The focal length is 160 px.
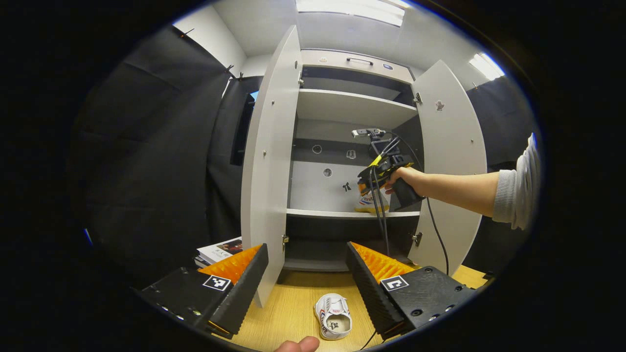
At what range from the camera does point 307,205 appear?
27.54 inches

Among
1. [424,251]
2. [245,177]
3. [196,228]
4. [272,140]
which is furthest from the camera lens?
[196,228]

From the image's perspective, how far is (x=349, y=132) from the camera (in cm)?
69.1

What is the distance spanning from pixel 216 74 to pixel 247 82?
0.296 meters

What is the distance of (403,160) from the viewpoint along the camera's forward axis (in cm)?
34.1

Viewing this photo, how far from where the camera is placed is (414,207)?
50.6 cm

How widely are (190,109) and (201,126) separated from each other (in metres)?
0.146

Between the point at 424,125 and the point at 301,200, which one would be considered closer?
the point at 424,125

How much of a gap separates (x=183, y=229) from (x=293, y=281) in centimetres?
62.9

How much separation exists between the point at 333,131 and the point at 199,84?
0.876m

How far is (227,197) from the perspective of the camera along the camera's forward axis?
0.807 meters

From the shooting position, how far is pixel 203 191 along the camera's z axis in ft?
2.453

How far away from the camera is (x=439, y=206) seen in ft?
1.173

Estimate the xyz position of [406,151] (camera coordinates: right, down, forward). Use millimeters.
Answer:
(418, -133, 594)

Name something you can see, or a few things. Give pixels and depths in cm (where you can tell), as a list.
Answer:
- white shoe cabinet (352, 213): 46.3 cm
- cable (385, 226)

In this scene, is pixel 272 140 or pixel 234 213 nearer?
pixel 272 140

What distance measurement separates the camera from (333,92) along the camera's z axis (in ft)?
1.577

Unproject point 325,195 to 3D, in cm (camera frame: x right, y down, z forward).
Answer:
(6.0, 9.2, 69.6)
